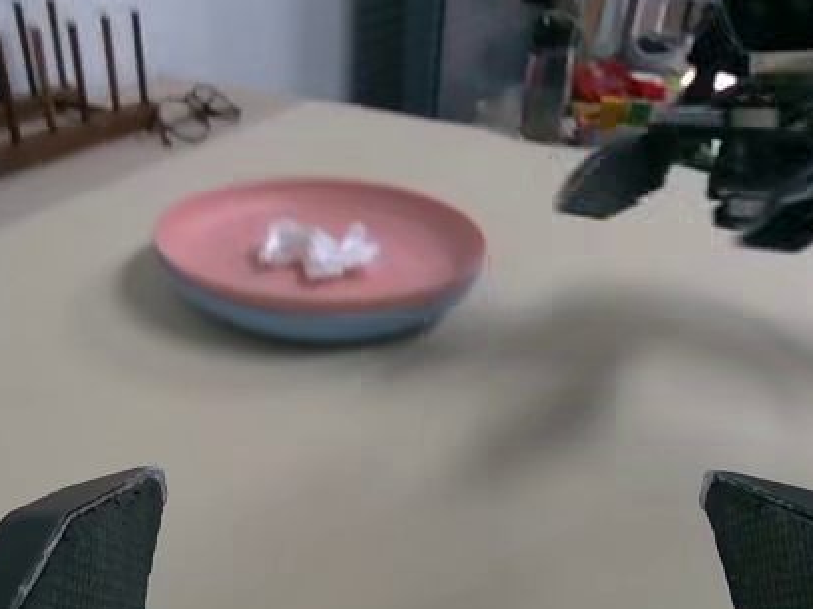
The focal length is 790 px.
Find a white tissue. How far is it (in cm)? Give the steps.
Pixel: (291, 243)
Edges: (262, 247), (379, 254)
Size in pixels = √((379 - 262)² + (254 - 247)²) = 117 px
True size ≈ 7.0 cm
Depth = focal length · true size / size in pixels = 790 · 7.0 / 117 = 47.3 cm
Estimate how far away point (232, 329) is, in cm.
41.7
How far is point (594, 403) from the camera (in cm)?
37.2
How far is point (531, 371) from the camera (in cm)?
39.4
